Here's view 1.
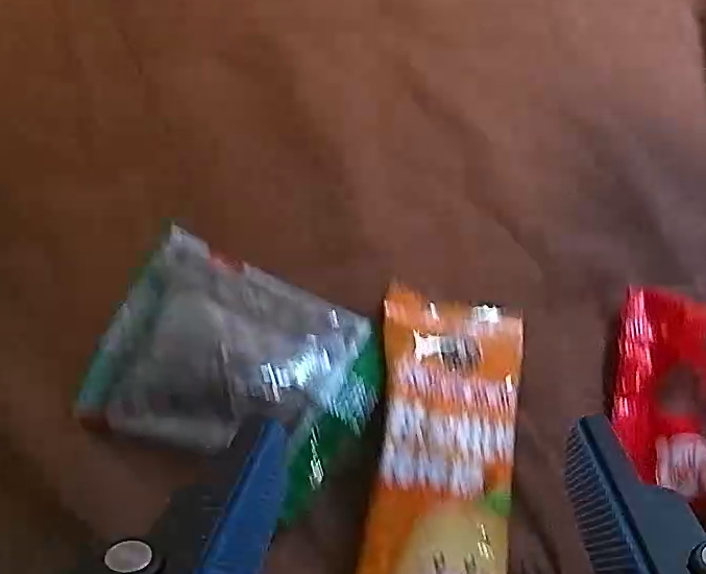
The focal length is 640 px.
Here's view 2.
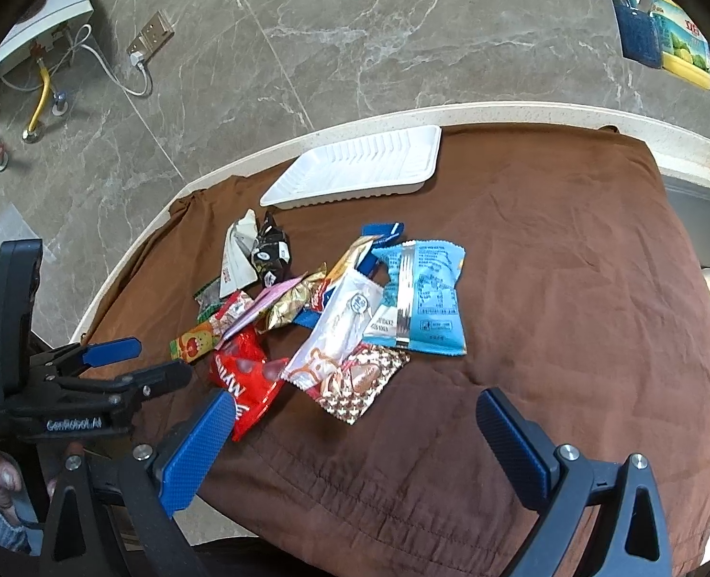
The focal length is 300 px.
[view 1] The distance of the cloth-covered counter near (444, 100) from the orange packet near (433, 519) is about 148 millimetres.
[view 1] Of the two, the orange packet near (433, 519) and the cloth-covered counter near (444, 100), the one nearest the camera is the orange packet.
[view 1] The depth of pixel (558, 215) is 212 millimetres.
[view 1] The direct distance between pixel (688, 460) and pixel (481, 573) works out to 65 millimetres.
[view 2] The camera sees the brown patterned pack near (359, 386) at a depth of 200 millimetres.
